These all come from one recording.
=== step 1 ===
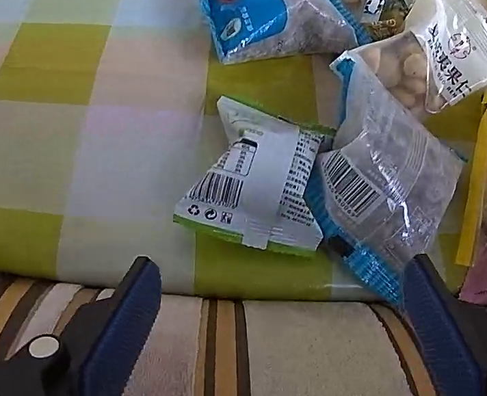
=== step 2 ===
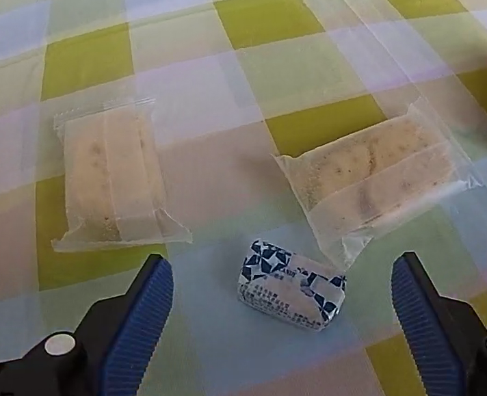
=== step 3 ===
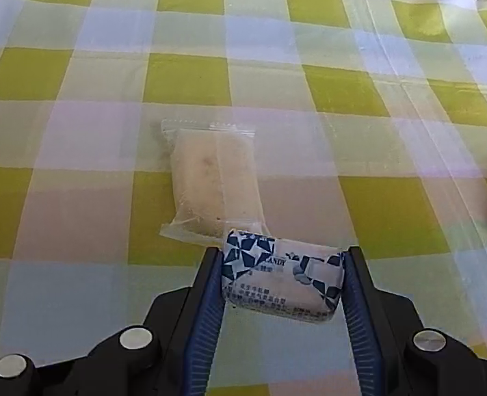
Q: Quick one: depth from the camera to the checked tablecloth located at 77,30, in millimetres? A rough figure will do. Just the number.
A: 282
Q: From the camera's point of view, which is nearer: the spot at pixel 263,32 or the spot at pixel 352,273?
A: spot at pixel 352,273
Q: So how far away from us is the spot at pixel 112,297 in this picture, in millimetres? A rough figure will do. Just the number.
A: 174
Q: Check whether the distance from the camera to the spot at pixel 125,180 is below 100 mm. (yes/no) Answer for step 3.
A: no
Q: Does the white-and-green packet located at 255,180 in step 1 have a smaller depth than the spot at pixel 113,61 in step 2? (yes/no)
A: yes
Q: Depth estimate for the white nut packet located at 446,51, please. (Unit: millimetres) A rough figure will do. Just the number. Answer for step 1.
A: 184
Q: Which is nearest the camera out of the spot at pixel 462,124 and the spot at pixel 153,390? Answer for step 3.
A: spot at pixel 153,390
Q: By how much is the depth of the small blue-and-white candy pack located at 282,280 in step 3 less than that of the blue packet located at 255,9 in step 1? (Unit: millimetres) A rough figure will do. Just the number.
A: 63
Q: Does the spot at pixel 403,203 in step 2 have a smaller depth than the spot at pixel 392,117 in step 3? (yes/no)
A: yes
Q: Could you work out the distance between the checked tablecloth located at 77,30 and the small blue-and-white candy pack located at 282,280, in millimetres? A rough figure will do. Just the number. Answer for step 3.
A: 261
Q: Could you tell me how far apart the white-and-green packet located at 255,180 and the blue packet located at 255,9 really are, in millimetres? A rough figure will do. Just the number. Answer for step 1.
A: 82
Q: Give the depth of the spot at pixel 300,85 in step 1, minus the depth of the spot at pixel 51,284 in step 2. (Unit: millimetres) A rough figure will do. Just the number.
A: 56
